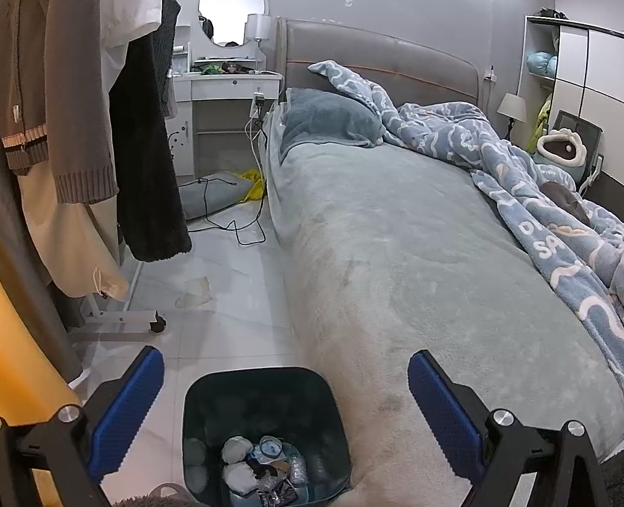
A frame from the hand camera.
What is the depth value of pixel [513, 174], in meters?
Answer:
0.736 m.
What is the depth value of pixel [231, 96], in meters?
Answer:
1.468 m.
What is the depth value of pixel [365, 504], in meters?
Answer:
0.242 m.
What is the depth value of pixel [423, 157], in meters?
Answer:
1.105 m.
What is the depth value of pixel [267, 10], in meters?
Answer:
1.460 m.
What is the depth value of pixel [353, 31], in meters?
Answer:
1.569 m.
